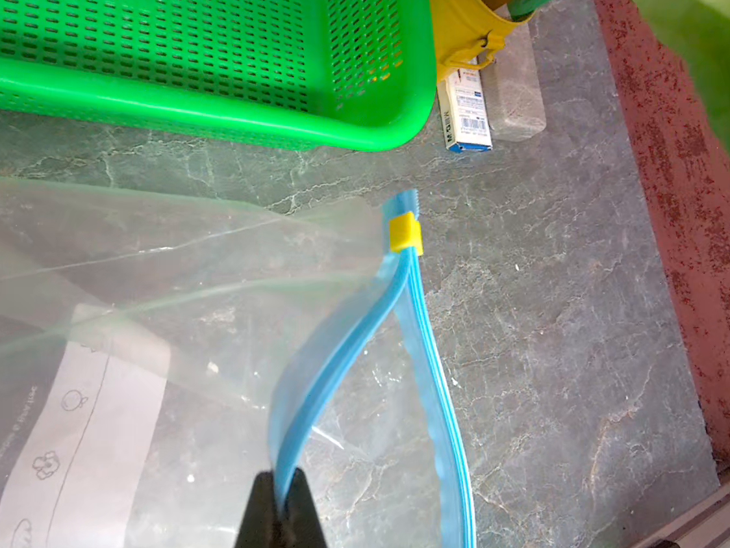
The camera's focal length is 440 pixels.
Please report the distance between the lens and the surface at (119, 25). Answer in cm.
26.9

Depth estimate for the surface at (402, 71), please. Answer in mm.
309

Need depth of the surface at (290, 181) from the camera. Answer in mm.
342

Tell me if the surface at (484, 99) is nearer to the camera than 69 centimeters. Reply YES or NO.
YES

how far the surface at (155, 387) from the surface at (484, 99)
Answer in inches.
15.8

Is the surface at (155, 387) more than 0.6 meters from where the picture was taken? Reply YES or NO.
NO

